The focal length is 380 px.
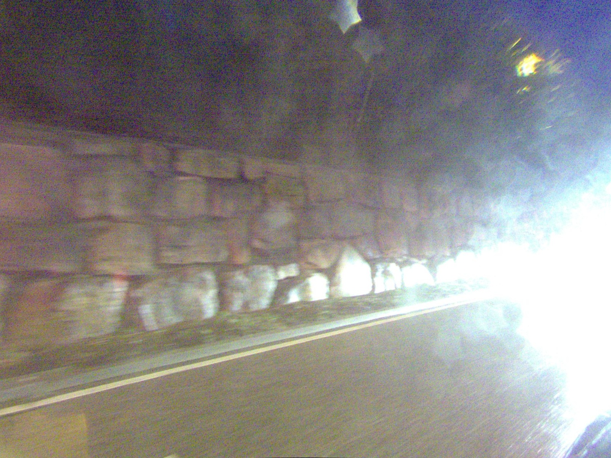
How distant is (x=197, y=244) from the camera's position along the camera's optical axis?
556 cm

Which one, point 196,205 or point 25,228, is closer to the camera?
point 25,228

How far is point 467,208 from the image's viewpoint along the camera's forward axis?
10.8 meters

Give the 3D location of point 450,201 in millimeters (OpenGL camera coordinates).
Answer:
(3974, 720, -10347)

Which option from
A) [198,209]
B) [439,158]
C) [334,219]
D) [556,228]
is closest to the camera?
[198,209]

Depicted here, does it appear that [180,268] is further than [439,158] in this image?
No

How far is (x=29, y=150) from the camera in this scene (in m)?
4.45

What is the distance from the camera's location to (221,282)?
583 cm

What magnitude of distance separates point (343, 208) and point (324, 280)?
1.49m

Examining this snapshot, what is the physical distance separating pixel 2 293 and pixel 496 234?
39.5ft

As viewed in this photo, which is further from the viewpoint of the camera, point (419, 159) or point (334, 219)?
point (419, 159)

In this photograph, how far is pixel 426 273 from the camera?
9224 mm

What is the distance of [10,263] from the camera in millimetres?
4159

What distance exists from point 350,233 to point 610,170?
1223 inches

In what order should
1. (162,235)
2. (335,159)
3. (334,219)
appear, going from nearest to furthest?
(162,235)
(334,219)
(335,159)

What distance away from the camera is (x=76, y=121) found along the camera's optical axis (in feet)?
25.5

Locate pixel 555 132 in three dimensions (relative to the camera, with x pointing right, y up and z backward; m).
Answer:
(15.96, 5.95, -24.10)

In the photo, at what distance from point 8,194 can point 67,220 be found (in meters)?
0.65

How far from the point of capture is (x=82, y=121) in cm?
783

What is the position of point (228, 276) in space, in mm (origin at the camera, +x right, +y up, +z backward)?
(-1174, -694, -5821)

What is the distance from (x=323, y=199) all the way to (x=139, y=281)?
3674 mm

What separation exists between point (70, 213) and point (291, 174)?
3.56 metres

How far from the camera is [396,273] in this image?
8482 millimetres
